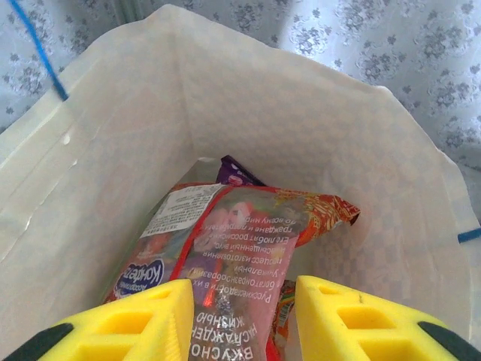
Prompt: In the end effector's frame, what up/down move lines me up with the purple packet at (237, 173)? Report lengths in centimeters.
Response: The TCP, moving up or down in the tool frame to center on the purple packet at (237, 173), needs to go 7.6 cm down.

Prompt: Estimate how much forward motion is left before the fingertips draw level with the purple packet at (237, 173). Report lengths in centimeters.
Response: It's 26.7 cm.

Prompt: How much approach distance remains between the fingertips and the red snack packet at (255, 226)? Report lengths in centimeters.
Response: 11.6 cm ahead.

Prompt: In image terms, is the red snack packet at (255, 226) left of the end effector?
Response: nope

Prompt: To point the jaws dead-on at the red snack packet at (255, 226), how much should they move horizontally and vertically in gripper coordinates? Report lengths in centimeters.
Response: It's 1.0 cm to the right and 5.3 cm down.

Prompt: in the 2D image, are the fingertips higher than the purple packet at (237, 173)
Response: Nope.

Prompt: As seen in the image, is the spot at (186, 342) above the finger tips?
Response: Nope.

